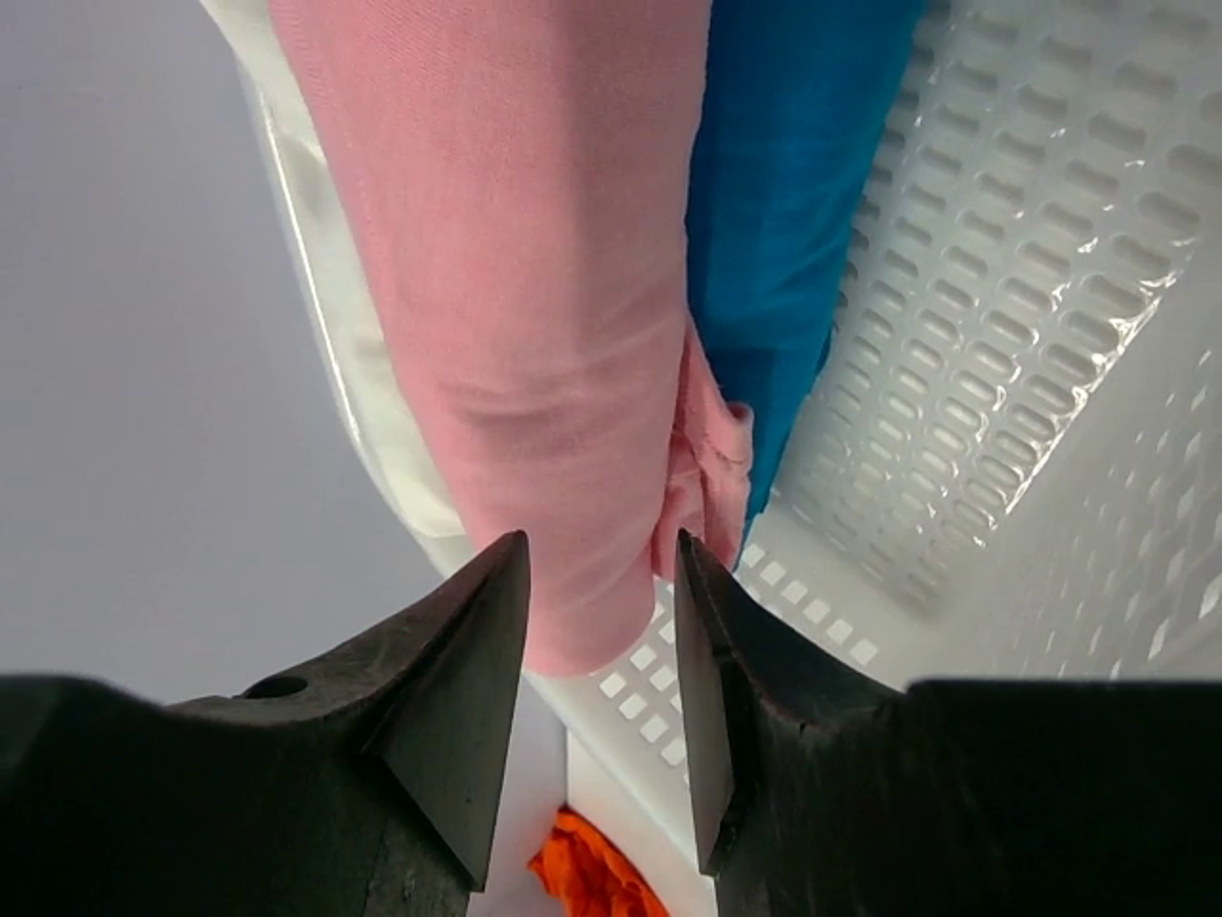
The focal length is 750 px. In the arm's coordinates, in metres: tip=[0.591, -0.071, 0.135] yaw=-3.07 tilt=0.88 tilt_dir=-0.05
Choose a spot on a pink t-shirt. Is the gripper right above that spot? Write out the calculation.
Pink t-shirt: pixel (535, 287)
Spot straight below the gripper: (934, 333)
Offset right in the image ≈ -0.028 m
Offset up in the image ≈ 0.043 m
Image right, in the arm's axes = (cos(yaw), sin(yaw)) = (cos(-3.07), sin(-3.07)) = (-0.997, -0.072)
Image up, in the arm's axes = (-sin(yaw), cos(yaw)) = (0.072, -0.997)
Move = offset right * image right + offset up * image up = -0.028 * (-0.997, -0.072) + 0.043 * (0.072, -0.997) = (0.031, -0.041) m
Target = tip + move = (0.591, -0.071) + (0.031, -0.041) = (0.622, -0.112) m
Length of the move = sqrt(0.031^2 + (-0.041)^2) = 0.051 m
Lined up (within 0.02 m)? 0.051 >= 0.02, so no
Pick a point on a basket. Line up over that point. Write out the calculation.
Basket: pixel (1012, 383)
Spot straight below the gripper: (934, 333)
Offset right in the image ≈ 0.023 m
Offset up in the image ≈ -0.004 m
Image right, in the arm's axes = (cos(yaw), sin(yaw)) = (cos(-3.07), sin(-3.07)) = (-0.997, -0.072)
Image up, in the arm's axes = (-sin(yaw), cos(yaw)) = (0.072, -0.997)
Move = offset right * image right + offset up * image up = 0.023 * (-0.997, -0.072) + (-0.004) * (0.072, -0.997) = (-0.023, 0.002) m
Target = tip + move = (0.591, -0.071) + (-0.023, 0.002) = (0.568, -0.069) m
Length of the move = sqrt((-0.023)^2 + 0.002^2) = 0.023 m
Already lined up (within 0.02 m)? 0.023 >= 0.02, so no
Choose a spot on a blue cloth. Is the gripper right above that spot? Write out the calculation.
Blue cloth: pixel (802, 191)
Spot straight below the gripper: (934, 333)
Offset right in the image ≈ -0.020 m
Offset up in the image ≈ 0.045 m
Image right, in the arm's axes = (cos(yaw), sin(yaw)) = (cos(-3.07), sin(-3.07)) = (-0.997, -0.072)
Image up, in the arm's axes = (-sin(yaw), cos(yaw)) = (0.072, -0.997)
Move = offset right * image right + offset up * image up = -0.020 * (-0.997, -0.072) + 0.045 * (0.072, -0.997) = (0.023, -0.043) m
Target = tip + move = (0.591, -0.071) + (0.023, -0.043) = (0.614, -0.114) m
Length of the move = sqrt(0.023^2 + (-0.043)^2) = 0.049 m
Lined up (within 0.02 m)? 0.049 >= 0.02, so no
